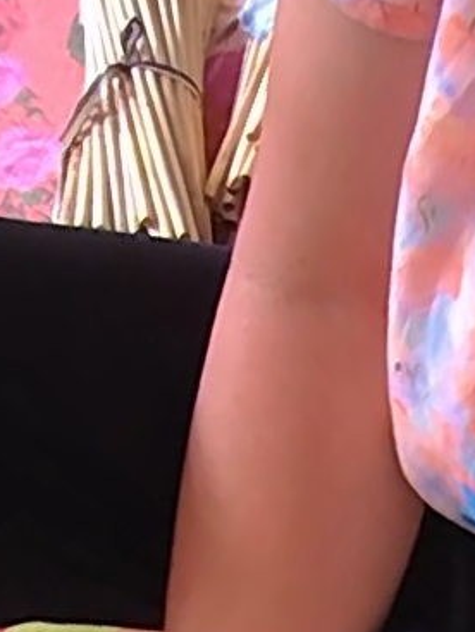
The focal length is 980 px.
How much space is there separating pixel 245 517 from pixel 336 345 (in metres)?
0.062

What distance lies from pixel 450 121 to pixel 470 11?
0.026 meters

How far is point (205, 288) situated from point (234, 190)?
1.519ft

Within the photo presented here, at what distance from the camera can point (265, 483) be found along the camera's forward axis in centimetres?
31.0

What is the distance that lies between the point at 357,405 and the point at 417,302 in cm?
5.6

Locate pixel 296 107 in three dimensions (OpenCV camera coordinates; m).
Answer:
(0.017, -0.060, 0.281)

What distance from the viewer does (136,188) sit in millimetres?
821

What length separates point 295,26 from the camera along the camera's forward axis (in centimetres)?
27.1

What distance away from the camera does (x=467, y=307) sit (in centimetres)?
24.2

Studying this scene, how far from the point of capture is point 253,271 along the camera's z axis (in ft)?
1.038

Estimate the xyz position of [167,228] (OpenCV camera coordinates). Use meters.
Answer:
(-0.056, -0.070, 0.787)

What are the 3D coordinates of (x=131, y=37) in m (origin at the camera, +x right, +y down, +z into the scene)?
(-0.099, -0.262, 0.921)

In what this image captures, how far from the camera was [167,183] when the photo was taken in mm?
822

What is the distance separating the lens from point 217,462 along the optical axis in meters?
0.319

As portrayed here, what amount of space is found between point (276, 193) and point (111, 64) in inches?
25.52

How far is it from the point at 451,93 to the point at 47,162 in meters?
0.812

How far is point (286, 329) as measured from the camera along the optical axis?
0.308 m

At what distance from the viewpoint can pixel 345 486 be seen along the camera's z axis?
1.023ft
